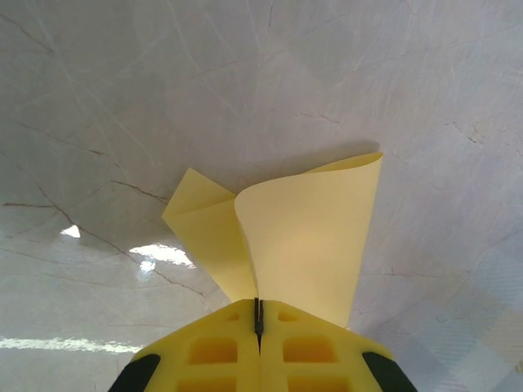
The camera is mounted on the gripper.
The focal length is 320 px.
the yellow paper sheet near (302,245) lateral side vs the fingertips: right
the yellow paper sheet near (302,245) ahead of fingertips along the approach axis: 0.04 m
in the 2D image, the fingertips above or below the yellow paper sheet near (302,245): below
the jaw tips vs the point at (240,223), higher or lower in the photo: lower
